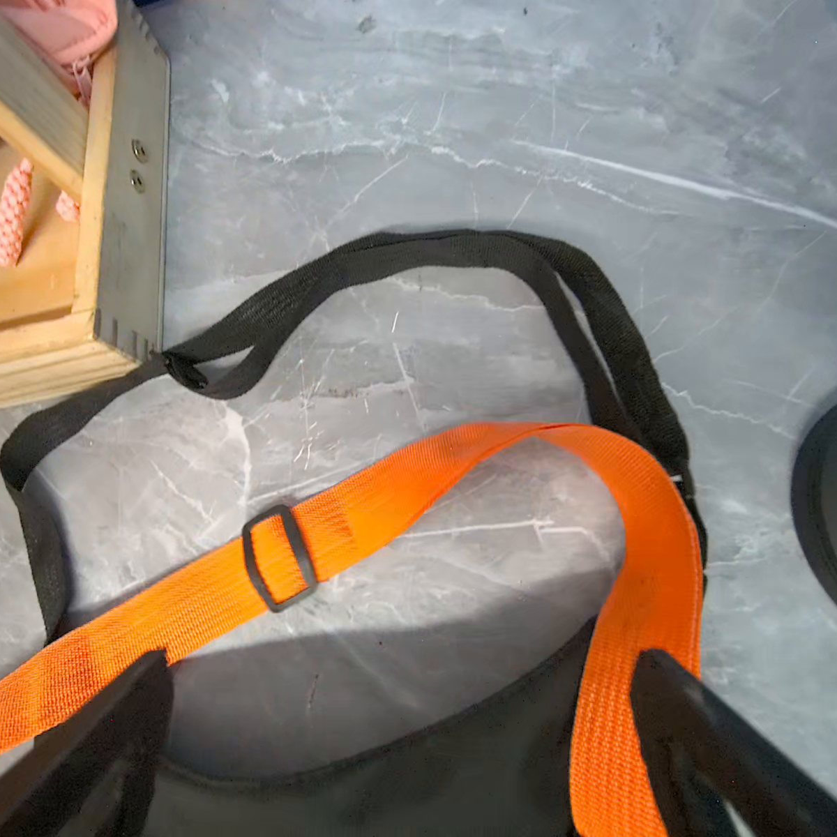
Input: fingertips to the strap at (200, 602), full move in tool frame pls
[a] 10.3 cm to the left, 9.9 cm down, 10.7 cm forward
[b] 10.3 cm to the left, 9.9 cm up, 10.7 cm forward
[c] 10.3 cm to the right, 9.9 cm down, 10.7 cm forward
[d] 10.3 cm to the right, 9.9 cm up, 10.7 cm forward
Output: [a]
